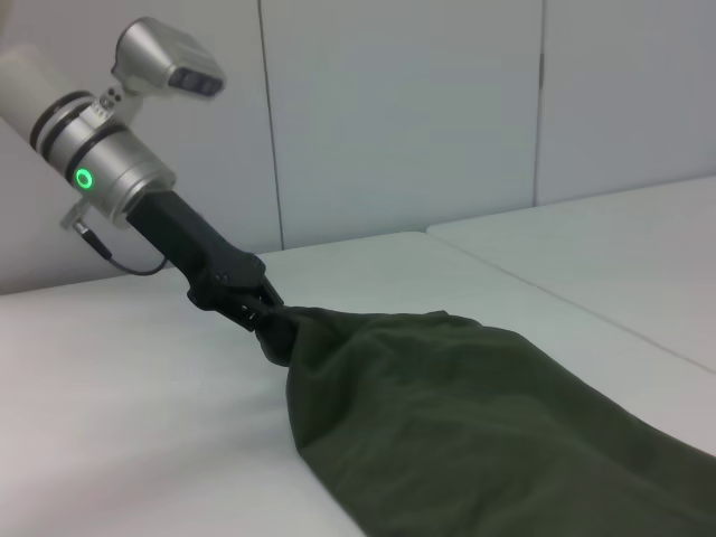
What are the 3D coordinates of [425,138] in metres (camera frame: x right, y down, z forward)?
(0.081, -0.177, 0.903)

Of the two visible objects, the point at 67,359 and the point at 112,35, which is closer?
the point at 67,359

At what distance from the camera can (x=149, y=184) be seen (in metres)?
0.461

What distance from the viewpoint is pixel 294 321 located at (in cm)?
50.6

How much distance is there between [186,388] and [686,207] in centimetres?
77.2

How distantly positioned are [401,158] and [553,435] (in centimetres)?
53.2

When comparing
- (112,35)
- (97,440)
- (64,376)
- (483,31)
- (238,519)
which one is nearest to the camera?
(238,519)

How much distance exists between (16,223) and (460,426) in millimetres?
562

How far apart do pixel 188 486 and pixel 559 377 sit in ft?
0.868

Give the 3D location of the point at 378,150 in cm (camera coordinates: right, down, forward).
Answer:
(1.9, -15.7, 88.3)

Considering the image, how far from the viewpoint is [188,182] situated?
2.651 ft

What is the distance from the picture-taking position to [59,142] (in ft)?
1.459

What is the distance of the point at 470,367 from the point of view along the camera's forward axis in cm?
50.2

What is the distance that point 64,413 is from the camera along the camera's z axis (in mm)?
517

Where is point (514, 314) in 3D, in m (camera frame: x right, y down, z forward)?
(0.144, 0.043, 0.655)

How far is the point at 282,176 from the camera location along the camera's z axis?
2.781ft

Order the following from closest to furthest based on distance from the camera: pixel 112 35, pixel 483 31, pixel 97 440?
1. pixel 97 440
2. pixel 112 35
3. pixel 483 31

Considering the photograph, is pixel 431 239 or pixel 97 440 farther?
pixel 431 239

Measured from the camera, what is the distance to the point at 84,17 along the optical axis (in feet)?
2.306

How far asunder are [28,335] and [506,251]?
536mm

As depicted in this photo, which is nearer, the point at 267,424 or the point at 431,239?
the point at 267,424

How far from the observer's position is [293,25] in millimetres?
781

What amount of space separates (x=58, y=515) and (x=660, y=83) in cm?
98.9
